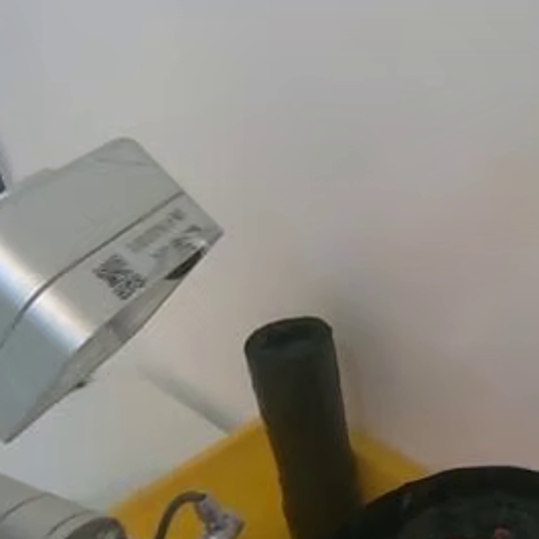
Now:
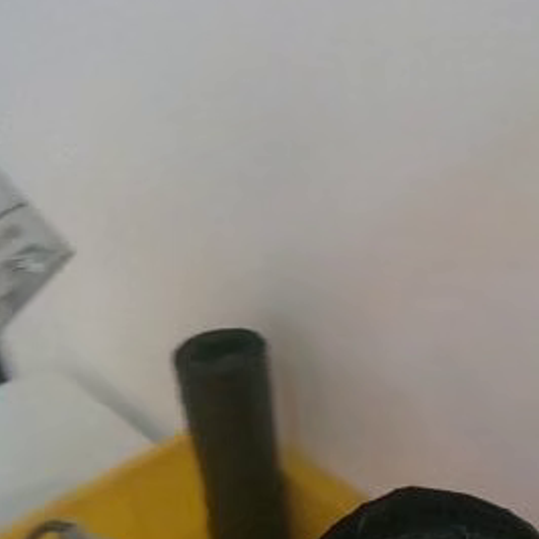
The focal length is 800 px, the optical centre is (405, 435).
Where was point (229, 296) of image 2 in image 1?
[293, 289]
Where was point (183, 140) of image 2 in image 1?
[243, 145]
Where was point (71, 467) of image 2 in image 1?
[153, 458]
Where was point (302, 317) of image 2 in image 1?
[364, 303]
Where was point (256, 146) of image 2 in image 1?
[313, 146]
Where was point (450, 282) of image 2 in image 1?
[503, 262]
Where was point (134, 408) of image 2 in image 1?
[206, 400]
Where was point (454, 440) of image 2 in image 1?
[514, 411]
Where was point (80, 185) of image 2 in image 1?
hidden
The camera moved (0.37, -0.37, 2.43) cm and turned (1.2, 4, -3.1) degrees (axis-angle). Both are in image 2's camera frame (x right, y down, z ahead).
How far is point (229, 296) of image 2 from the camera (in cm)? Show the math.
Same point in image 1: (293, 289)
Lens distortion: small
With the camera's turn undone = (293, 289) rotated by (-1.2, -4, 3.1) degrees = (244, 297)
Shift in x = 244 - 229 = 15 px
Pixels from centre = 244 - 405 = -161 px
Depth = (focal length * move right - pixels from centre * move ahead) / shift = (800 * 0.37 - (-161) * 2.43) / 15 = (296 - (-391.23)) / 15 = 687.23 / 15 = 45.8 cm
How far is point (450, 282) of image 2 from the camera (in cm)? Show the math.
Same point in image 1: (503, 262)
Lens distortion: small
With the camera's turn undone = (503, 262) rotated by (-1.2, -4, 3.1) degrees = (455, 284)
Shift in x = 455 - 450 = 5 px, too small to triangulate
Estimated depth ~ 32.4 cm
